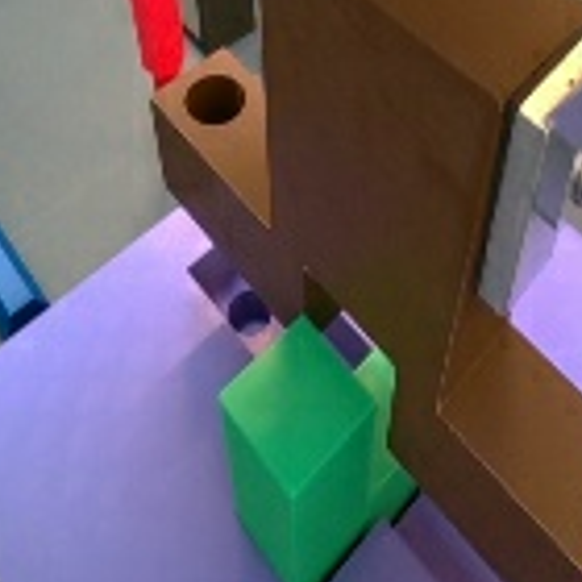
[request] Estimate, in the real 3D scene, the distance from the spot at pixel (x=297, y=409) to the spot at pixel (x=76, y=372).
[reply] ~10.8 cm
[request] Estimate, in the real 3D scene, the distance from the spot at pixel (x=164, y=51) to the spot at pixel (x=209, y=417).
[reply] ~16.1 cm
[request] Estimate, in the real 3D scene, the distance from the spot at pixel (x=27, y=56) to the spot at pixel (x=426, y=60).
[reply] ~37.2 cm
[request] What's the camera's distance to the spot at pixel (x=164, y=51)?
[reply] Looks like 33.1 cm.
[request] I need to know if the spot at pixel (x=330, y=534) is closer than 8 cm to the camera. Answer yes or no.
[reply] No.
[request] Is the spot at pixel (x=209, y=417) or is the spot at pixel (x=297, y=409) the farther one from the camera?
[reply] It's the spot at pixel (x=209, y=417).
